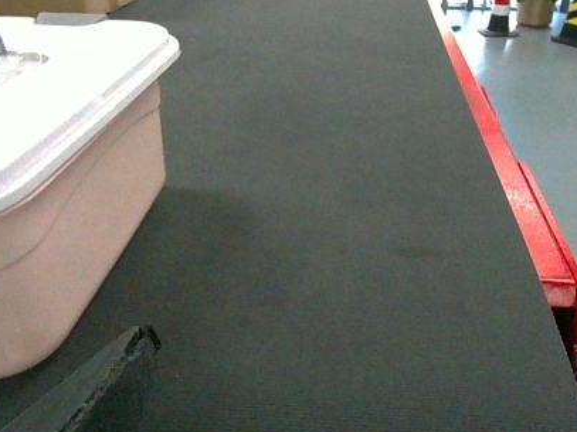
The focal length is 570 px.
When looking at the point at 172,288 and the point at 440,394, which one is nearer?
the point at 440,394

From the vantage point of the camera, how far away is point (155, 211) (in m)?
0.559

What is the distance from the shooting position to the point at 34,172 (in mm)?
313

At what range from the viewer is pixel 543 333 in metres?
0.393

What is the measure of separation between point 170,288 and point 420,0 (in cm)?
121.4

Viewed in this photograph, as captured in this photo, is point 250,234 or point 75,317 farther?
point 250,234

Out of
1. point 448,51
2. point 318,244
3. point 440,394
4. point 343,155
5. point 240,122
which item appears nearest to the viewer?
point 440,394

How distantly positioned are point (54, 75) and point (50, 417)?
37.7 centimetres

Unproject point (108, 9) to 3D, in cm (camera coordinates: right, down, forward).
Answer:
(-40.9, -47.3, 132.1)

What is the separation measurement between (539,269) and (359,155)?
0.859 ft

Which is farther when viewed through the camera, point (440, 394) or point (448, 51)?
point (448, 51)

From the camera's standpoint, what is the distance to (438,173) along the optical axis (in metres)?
0.611

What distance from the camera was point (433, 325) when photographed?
0.408 metres

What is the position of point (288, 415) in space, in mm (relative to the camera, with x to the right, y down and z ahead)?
(0, 126, 357)

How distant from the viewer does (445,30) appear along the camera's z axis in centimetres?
115.5

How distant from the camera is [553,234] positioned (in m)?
0.502

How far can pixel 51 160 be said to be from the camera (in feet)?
1.067

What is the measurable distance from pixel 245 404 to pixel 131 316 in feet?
0.394

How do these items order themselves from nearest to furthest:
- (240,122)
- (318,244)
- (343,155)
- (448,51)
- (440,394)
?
(440,394) → (318,244) → (343,155) → (240,122) → (448,51)

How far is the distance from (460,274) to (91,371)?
0.406 m

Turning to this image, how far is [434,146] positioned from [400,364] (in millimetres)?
360

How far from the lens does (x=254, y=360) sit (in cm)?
38.8

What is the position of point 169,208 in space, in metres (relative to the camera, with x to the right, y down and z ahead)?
(-0.115, -0.007, 0.564)
